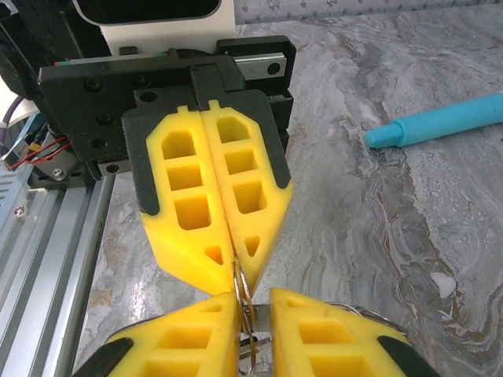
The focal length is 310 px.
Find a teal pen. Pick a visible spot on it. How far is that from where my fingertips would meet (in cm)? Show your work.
Where the fingertips would meet: pixel (256, 304), depth ≈ 9.3 cm
Teal pen: pixel (460, 117), depth ≈ 33.8 cm
Ahead = object depth - fingertip depth = 33.8 - 9.3 = 24.5 cm
Right of the fingertips ≈ 23.0 cm
Down from the fingertips ≈ -11.5 cm
Straight-line distance = √(ahead² + right² + down²) = √(24.5² + 23.0² + (-11.5)²) = 35.5 cm
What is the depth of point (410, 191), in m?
0.311
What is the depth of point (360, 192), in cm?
31.2
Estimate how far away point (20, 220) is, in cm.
30.4
